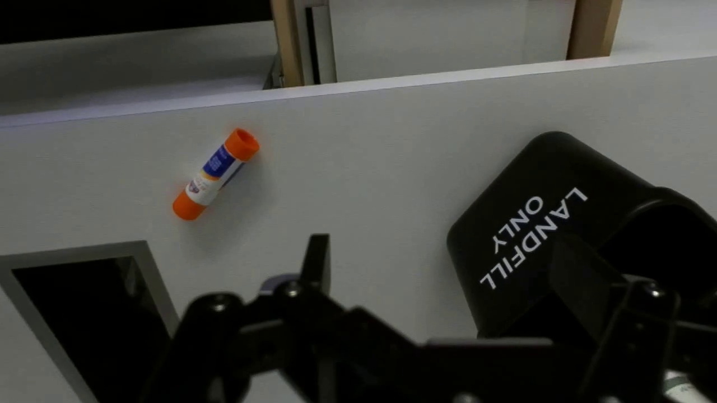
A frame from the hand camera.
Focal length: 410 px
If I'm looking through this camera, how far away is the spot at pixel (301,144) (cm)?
About 39.7 cm

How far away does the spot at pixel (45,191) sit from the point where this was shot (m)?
About 0.391 m

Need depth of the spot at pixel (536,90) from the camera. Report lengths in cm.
About 39.8 cm

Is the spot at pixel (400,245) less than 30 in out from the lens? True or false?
True

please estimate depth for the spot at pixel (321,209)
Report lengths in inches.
About 17.1 in

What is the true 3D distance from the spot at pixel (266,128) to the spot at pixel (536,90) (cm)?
About 26.1 cm

